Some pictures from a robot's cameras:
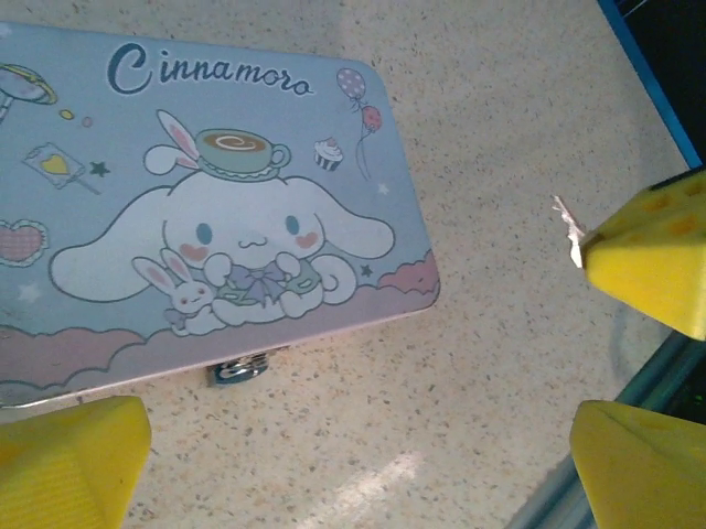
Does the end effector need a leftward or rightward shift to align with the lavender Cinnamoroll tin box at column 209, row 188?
left
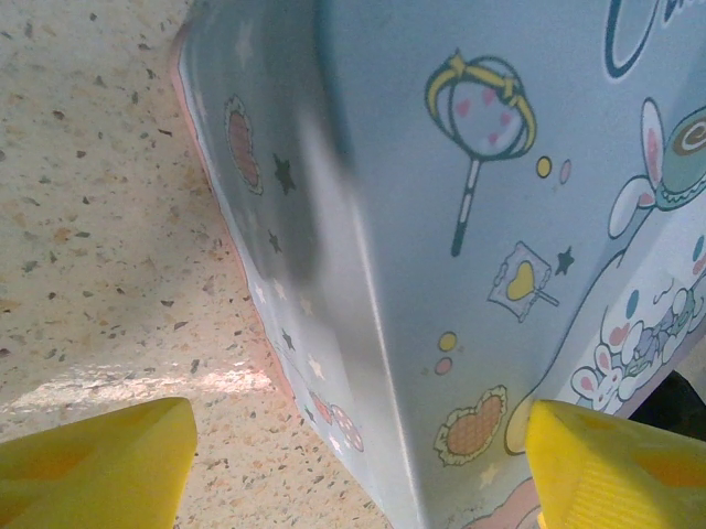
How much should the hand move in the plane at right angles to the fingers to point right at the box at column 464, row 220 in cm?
right by 1.5; up by 5.1
